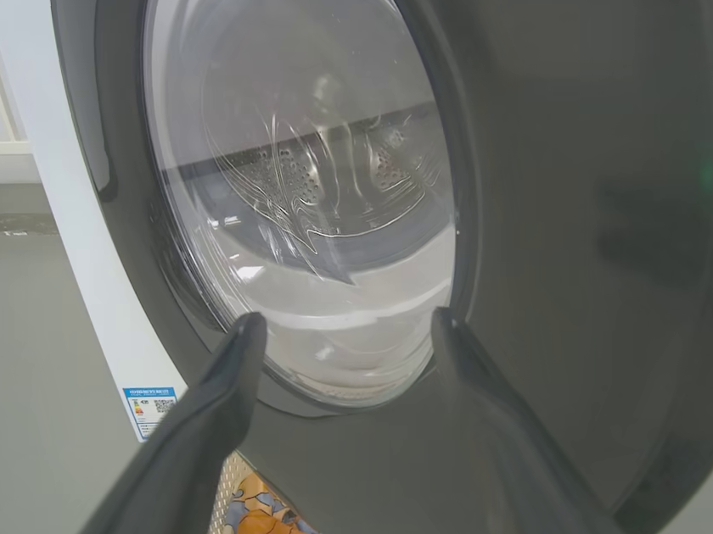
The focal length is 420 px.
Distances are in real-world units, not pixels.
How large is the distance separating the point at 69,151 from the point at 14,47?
0.092 m

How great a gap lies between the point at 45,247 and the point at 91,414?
1.990ft

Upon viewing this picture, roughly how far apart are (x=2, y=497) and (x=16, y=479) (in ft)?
0.084

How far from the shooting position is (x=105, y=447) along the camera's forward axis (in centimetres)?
61.4

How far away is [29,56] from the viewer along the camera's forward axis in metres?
0.334

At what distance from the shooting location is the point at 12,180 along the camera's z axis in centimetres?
113.6

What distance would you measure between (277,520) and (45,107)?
47.7 centimetres

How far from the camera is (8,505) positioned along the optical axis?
1.756 ft

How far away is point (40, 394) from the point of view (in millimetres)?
684

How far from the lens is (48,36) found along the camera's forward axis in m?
0.328

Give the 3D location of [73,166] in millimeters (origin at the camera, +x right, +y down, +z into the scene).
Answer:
(-266, -94, 387)

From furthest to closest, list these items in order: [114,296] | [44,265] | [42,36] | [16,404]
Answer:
[44,265] > [16,404] > [114,296] > [42,36]

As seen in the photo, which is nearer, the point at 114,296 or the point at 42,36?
the point at 42,36

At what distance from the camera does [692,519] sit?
1.809 feet

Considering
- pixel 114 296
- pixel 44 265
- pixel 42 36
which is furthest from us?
pixel 44 265

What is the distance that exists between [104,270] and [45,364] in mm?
432

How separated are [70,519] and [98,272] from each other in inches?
12.89

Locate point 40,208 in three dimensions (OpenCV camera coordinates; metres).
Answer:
(-0.810, -0.150, 1.056)

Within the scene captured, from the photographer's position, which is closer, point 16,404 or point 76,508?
point 76,508

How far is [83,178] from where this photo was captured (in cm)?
39.2

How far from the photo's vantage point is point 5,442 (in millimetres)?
611

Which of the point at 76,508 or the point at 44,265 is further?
the point at 44,265

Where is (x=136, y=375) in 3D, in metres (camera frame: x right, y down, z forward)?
(-0.279, 0.138, 0.536)
